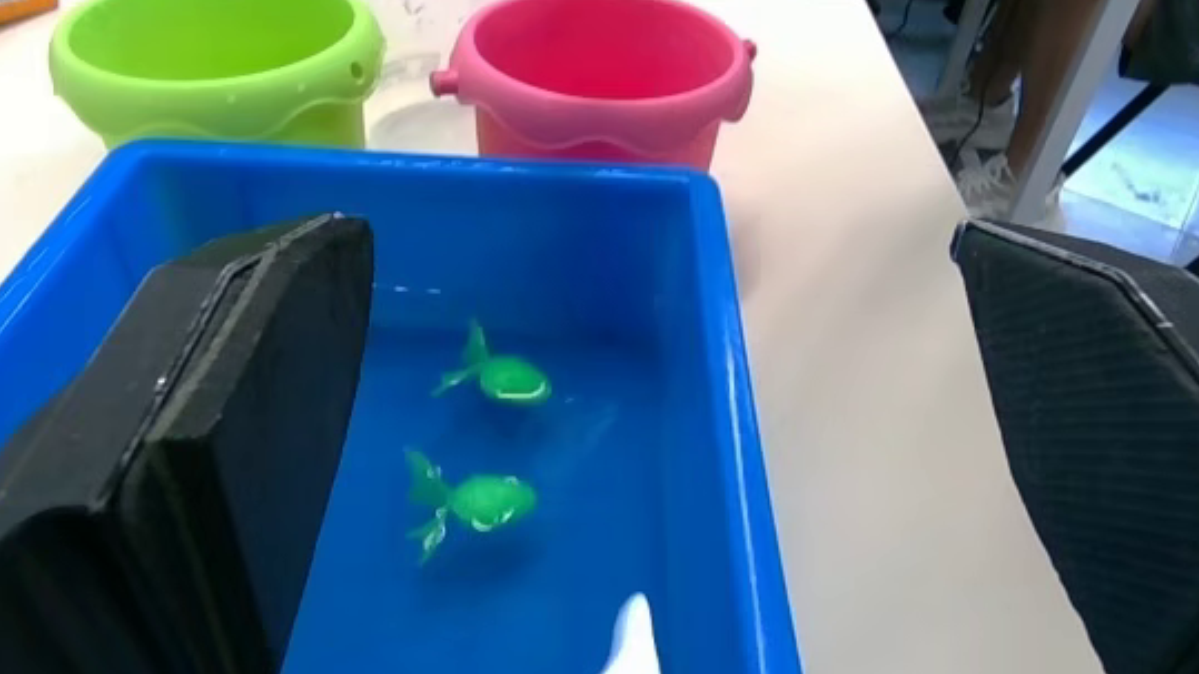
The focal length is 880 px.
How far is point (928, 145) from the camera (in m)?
0.476
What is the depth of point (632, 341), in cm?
30.9
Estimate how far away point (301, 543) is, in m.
0.074
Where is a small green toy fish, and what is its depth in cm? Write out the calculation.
Location: (488, 503)
Edge pixels: (425, 505), (534, 502)
Apparent span = √((534 - 425)² + (505 - 502)²) = 109 px
Physical span ≈ 3.1 cm
Distance from the camera = focal length × physical span / apparent span = 880 × 3.1 / 109 = 25.0 cm
